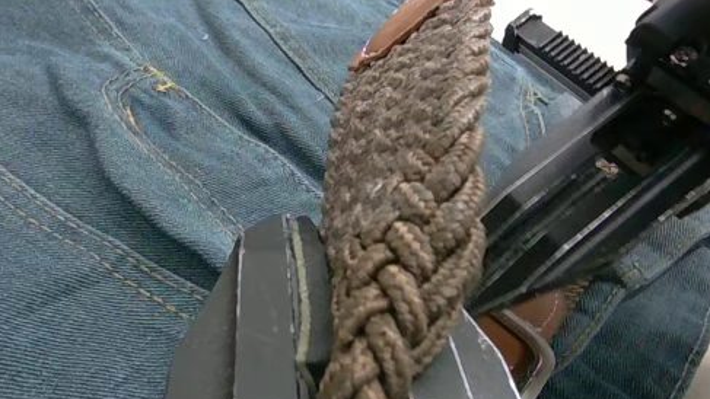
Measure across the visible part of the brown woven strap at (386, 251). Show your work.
True size ≈ 1.8 cm
Edge pixels: (326, 246), (480, 260)
Size in the image = sqrt((480 - 326)^2 + (260 - 246)^2) = 155 px
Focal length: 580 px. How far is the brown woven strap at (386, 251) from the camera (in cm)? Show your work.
Depth = focal length * true size / size in the image = 580 * 1.8 / 155 = 6.7 cm
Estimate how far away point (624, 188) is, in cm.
15.0
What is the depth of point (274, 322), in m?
0.06
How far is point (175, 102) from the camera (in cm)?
24.9
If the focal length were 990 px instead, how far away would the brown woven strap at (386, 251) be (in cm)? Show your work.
Depth = focal length * true size / size in the image = 990 * 1.8 / 155 = 11.5 cm
